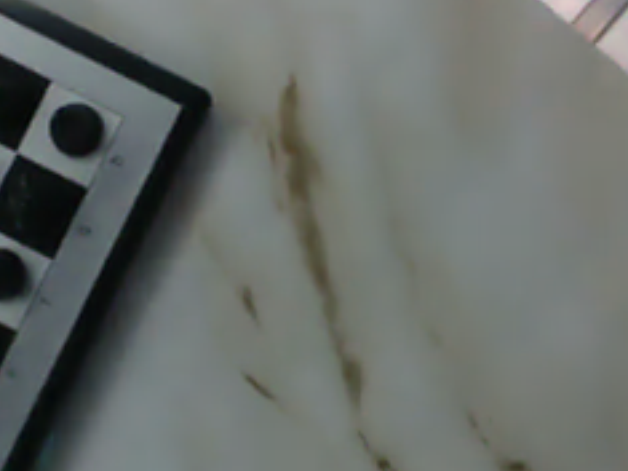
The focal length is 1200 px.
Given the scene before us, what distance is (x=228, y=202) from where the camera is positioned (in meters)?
0.352

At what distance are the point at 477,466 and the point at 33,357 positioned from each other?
13.2 centimetres

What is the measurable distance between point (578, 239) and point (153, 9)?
0.459ft

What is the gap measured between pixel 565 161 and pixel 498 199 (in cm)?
2.2

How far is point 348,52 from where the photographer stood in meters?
0.355

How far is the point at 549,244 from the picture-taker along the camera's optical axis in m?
0.362

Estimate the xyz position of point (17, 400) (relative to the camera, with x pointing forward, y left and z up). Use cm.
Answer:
(33.2, 8.3, -4.6)

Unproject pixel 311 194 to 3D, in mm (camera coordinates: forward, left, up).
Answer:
(354, 1, 12)

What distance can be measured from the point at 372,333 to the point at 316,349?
0.017 metres

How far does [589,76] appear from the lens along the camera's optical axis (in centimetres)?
36.2

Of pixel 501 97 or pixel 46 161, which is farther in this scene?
pixel 501 97

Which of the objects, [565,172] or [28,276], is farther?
[565,172]

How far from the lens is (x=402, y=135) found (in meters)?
0.357

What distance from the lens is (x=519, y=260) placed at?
36.1 centimetres

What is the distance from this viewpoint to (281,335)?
354mm

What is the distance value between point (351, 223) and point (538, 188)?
2.16 inches

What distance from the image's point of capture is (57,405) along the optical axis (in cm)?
34.3

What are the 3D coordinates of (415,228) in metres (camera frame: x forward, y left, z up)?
(0.358, -0.029, 0.002)

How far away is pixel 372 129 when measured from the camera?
356 mm

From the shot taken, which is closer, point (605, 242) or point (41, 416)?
point (41, 416)

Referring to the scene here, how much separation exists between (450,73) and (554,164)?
40 millimetres
